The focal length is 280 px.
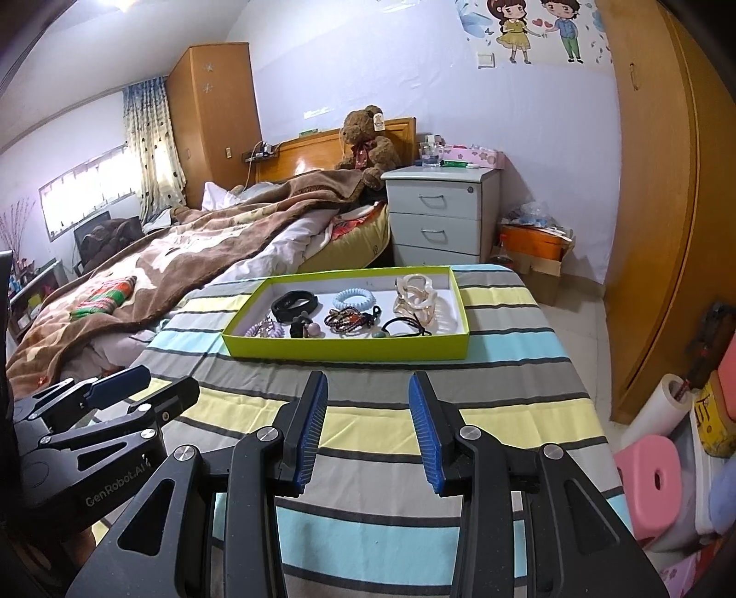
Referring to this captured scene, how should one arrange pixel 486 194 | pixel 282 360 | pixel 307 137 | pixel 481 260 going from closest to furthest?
pixel 282 360 → pixel 486 194 → pixel 481 260 → pixel 307 137

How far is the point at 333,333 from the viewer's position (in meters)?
0.337

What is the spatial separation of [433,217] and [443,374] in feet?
2.934

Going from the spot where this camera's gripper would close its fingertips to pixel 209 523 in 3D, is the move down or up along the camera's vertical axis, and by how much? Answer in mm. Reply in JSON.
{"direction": "down", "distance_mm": 24}

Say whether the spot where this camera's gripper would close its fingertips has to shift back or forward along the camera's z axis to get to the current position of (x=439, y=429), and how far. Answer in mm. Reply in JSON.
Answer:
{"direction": "back", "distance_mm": 49}

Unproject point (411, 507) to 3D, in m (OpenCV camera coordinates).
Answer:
(0.032, 0.139, 0.162)

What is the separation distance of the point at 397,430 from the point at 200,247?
1.100 metres

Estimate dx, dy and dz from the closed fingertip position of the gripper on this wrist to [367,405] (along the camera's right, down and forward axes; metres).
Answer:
(0.000, 0.051, 0.117)

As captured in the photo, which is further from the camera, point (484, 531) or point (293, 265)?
point (293, 265)

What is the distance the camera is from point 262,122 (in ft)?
6.329

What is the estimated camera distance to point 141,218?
1945 mm

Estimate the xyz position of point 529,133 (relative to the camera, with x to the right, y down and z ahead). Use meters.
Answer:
(0.772, -0.830, 0.985)

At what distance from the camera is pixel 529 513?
0.055 meters

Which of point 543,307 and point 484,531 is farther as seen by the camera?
point 543,307

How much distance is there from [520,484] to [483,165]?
1.293m

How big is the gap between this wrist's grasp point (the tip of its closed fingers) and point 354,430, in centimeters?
11.7

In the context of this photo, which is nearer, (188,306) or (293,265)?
(188,306)

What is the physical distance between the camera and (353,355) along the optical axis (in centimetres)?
28.9

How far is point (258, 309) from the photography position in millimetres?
396

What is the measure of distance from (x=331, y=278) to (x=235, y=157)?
2.171 meters

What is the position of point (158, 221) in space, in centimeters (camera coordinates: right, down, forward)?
(-191.4, -80.8, 200.5)

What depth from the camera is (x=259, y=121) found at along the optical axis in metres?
1.936

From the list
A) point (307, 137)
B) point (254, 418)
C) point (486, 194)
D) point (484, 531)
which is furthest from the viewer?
point (307, 137)

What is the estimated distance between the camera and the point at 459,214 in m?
0.970

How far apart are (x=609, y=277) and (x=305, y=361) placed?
4.774ft

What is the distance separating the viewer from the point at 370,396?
0.834 feet

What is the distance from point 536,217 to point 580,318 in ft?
1.672
